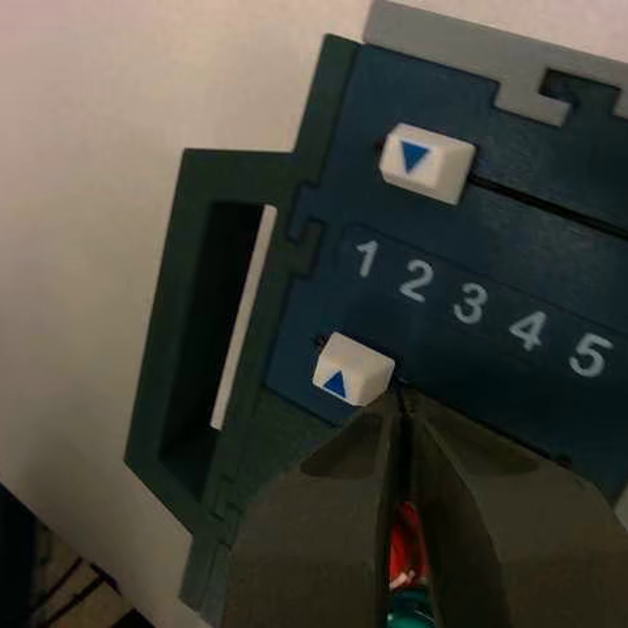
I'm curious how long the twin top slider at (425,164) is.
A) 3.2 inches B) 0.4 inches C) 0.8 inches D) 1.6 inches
C
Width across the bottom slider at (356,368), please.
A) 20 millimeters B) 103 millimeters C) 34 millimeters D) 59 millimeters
A
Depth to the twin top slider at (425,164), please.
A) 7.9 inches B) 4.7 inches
B
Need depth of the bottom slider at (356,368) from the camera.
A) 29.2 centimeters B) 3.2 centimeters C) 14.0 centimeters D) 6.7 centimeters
C
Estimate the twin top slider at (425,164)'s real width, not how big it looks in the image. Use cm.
1.3 centimeters
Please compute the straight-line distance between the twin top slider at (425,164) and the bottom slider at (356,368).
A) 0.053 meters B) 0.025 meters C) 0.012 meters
A
